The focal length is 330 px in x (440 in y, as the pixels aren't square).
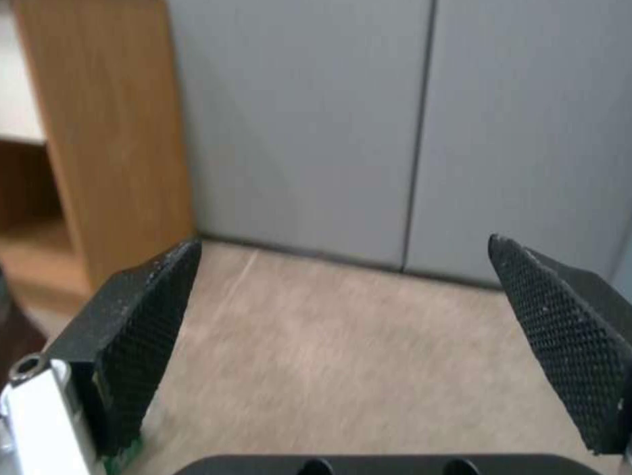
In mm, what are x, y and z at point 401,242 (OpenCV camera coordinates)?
(195, 8, 753)

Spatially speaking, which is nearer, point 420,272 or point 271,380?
point 271,380

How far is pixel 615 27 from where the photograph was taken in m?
0.513

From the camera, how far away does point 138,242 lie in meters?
0.693

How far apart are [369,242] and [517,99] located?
362 mm

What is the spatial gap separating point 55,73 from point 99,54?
3.31 inches

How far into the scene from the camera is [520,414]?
0.496m

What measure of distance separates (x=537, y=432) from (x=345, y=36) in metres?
0.587

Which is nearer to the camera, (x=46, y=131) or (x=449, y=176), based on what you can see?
(x=46, y=131)

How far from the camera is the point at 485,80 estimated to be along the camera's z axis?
1.932 feet

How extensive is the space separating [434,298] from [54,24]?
764 millimetres

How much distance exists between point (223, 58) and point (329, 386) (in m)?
0.546

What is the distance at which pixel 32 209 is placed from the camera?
83.3 cm

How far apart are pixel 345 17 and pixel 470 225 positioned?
0.407m

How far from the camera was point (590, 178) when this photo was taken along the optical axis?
23.57 inches

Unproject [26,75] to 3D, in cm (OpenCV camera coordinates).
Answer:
(-40.9, -17.2, 46.1)

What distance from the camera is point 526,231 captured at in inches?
26.32

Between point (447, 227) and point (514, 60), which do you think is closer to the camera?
point (514, 60)

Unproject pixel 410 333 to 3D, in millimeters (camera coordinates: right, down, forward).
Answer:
(181, 138, 630)

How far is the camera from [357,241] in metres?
0.782

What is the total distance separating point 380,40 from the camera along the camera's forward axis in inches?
24.03
